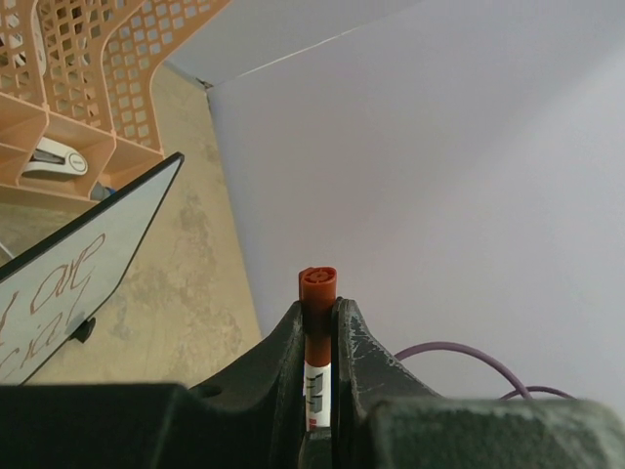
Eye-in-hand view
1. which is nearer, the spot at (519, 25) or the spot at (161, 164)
spot at (161, 164)
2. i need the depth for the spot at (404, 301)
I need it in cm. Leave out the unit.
81
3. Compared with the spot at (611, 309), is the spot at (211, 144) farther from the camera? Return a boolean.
True
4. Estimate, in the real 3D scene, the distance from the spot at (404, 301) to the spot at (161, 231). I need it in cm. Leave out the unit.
46
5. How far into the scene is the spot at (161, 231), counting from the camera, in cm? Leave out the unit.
66
